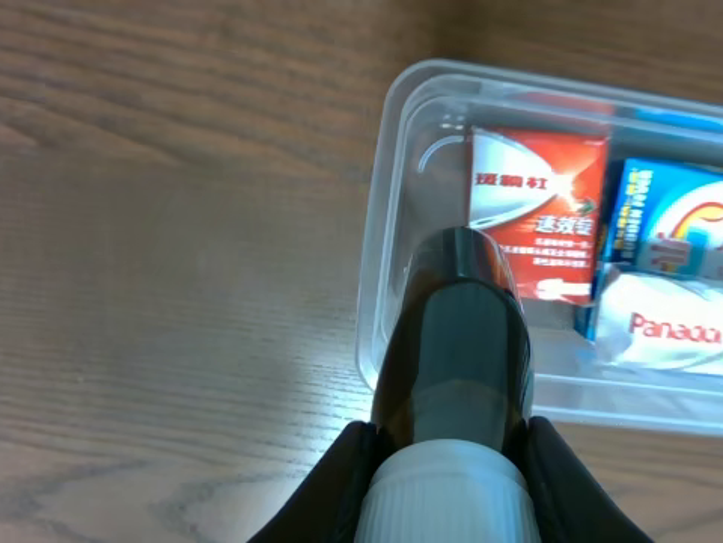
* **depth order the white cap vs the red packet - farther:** The red packet
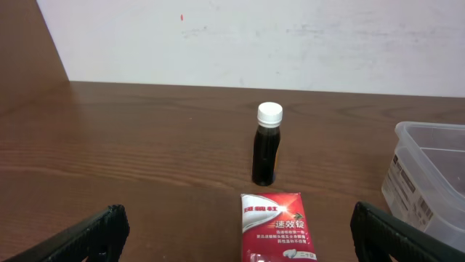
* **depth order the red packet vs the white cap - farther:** The white cap
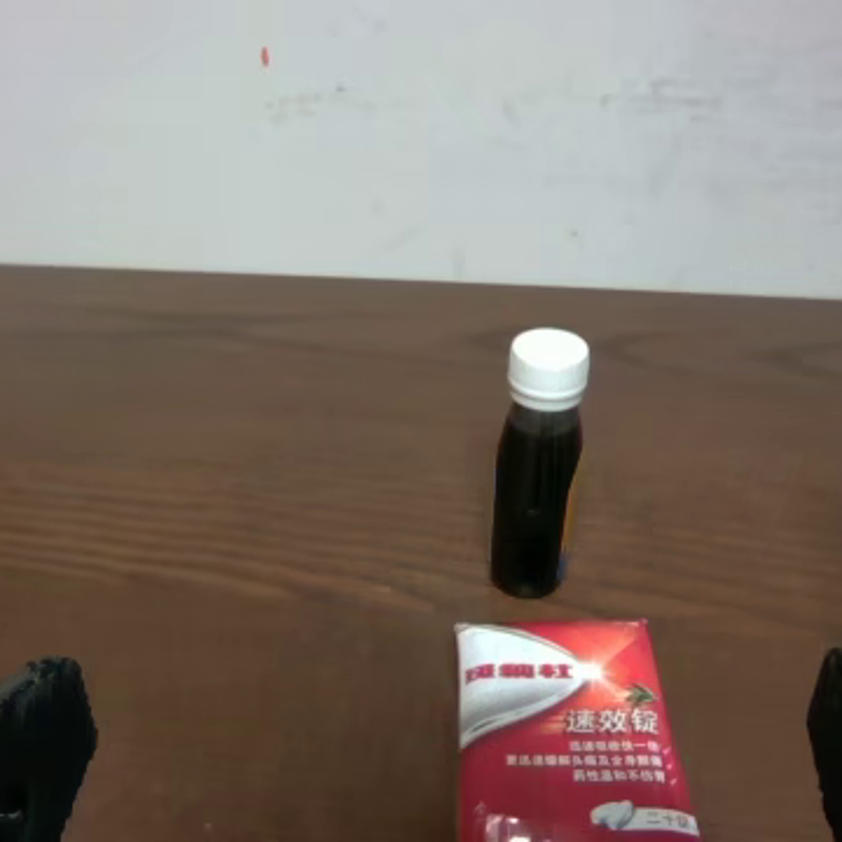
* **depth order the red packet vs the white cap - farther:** The white cap
